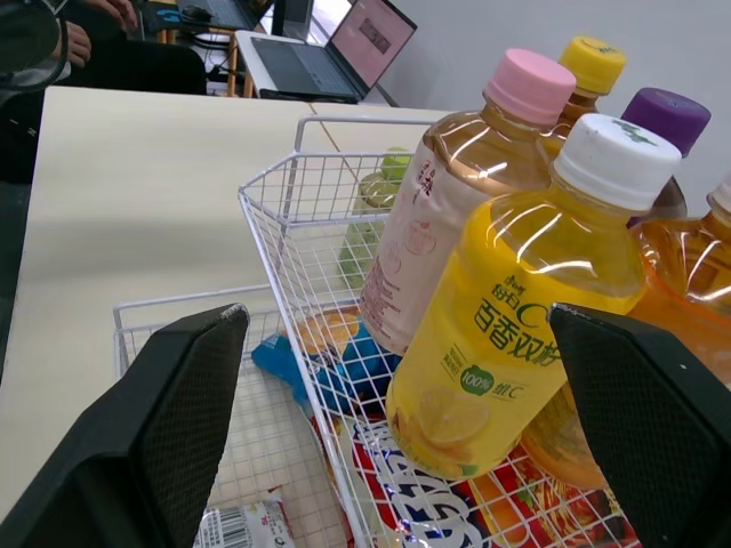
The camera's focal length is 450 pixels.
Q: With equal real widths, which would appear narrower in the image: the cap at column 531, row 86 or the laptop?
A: the laptop
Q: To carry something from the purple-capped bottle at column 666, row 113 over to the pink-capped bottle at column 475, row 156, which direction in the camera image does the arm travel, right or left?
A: left
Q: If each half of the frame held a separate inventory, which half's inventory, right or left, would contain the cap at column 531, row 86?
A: right
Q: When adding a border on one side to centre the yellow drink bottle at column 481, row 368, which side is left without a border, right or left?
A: left
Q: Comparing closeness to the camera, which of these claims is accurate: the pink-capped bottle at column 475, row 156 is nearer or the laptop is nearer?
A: the pink-capped bottle is nearer
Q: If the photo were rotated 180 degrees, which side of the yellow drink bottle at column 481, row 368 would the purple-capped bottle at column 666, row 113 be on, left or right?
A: left
